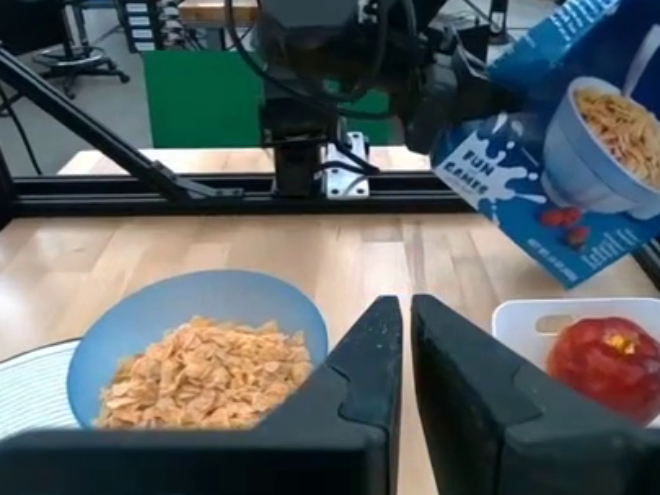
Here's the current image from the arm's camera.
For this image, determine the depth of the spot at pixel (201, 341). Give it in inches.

13.9 inches.

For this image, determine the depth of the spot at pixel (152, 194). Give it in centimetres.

64.7 centimetres or so.

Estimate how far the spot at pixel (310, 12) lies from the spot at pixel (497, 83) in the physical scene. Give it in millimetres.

About 161 millimetres apart.

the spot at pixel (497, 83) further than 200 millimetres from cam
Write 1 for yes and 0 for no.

1

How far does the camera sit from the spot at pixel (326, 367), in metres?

0.074 metres, roughly.

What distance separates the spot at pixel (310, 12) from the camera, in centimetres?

It's roughly 31.9 centimetres from the lens.

